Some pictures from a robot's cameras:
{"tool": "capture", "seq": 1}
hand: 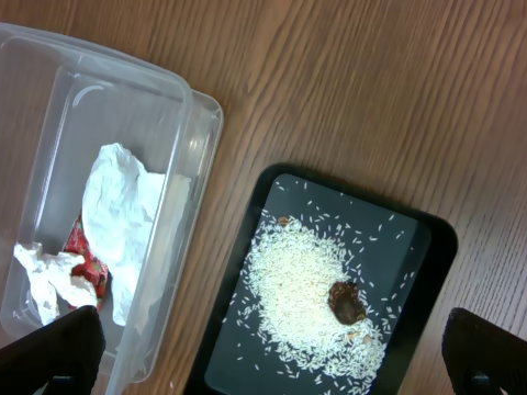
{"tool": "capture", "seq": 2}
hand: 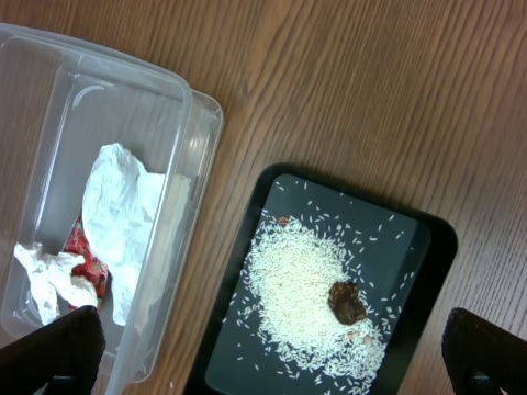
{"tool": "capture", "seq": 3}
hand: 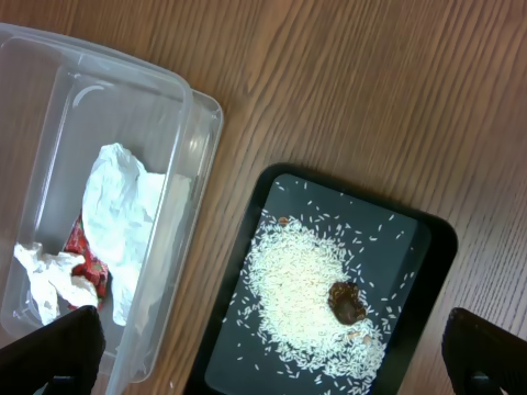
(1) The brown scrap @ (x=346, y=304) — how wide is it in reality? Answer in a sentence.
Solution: Side to side, the width of the brown scrap @ (x=346, y=304) is about 2.9 centimetres.
